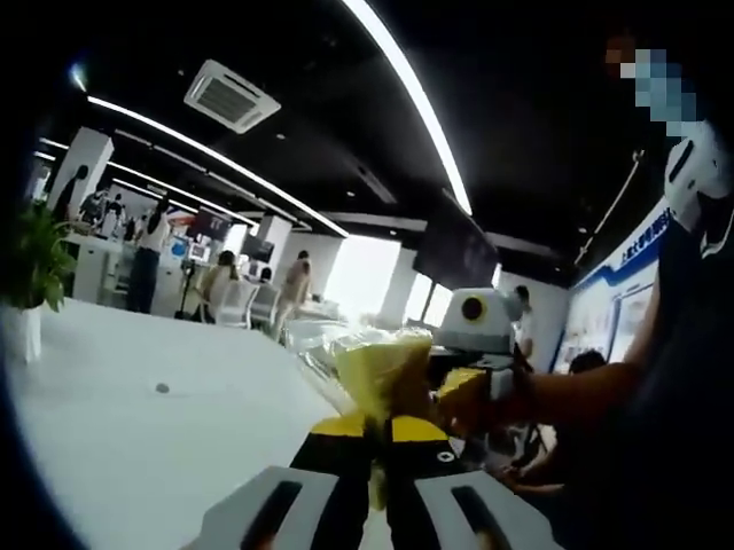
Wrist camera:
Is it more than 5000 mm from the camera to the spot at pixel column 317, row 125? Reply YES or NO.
NO.
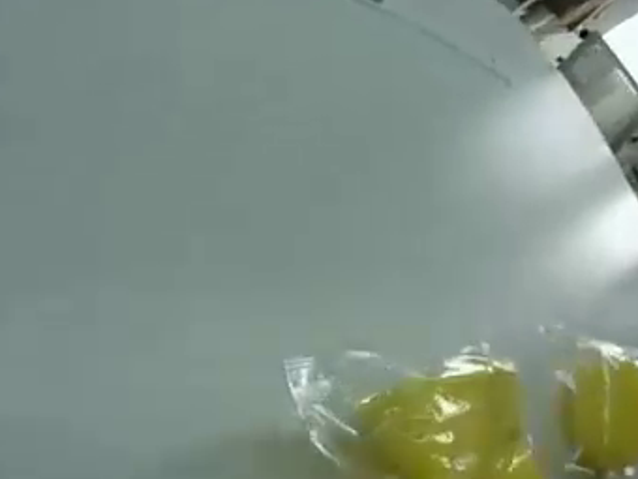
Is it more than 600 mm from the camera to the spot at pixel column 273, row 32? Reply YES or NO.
NO.
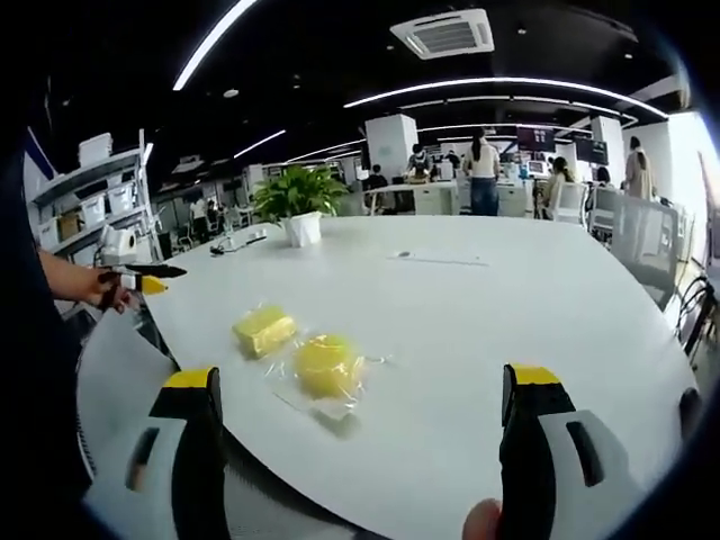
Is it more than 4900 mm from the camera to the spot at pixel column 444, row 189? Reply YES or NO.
NO.
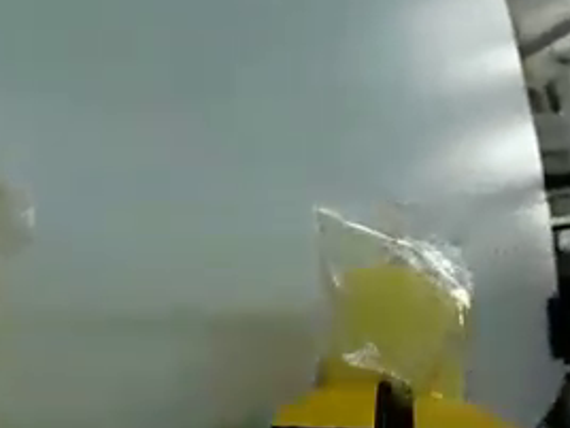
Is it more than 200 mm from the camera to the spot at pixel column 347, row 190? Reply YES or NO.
YES.
